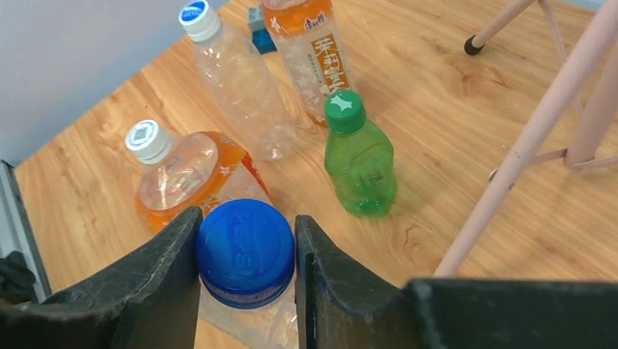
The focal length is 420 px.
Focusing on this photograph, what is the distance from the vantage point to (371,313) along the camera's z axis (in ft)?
0.135

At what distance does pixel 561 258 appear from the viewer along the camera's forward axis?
0.378 m

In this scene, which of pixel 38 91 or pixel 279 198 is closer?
pixel 279 198

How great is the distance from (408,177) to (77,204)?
446mm

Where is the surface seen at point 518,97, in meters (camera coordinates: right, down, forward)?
(0.224, -0.083, 0.469)

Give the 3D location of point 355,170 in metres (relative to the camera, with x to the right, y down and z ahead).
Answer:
(0.038, -0.003, 0.356)

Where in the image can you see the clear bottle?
(252, 322)

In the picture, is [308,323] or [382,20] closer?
[308,323]

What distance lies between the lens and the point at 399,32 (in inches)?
22.26

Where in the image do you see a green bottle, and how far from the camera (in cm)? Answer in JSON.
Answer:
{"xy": [357, 158], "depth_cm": 35.0}

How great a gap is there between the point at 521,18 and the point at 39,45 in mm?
662

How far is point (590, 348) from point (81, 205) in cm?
62.2

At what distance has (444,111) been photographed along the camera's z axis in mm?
485

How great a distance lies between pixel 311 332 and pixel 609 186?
1.366 ft

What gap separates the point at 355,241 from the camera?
431 mm

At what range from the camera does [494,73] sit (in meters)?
0.493

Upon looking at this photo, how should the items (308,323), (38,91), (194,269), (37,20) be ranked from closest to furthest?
(308,323) → (194,269) → (37,20) → (38,91)

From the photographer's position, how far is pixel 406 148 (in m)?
0.472

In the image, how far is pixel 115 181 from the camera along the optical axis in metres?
0.561
